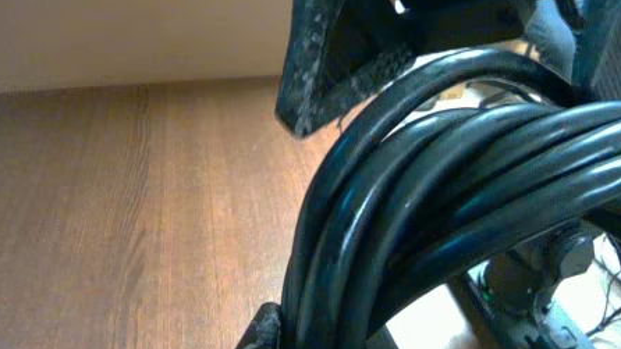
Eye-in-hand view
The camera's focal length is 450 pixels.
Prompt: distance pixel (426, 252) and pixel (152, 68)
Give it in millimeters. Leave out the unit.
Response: 803

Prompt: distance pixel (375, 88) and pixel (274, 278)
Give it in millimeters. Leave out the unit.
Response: 326

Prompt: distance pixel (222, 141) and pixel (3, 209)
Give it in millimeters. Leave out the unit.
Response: 278

